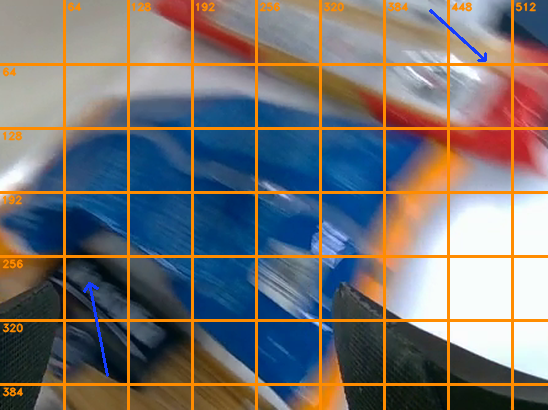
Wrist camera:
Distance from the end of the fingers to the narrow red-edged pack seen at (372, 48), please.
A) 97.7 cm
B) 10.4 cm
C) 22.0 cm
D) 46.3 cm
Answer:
C)
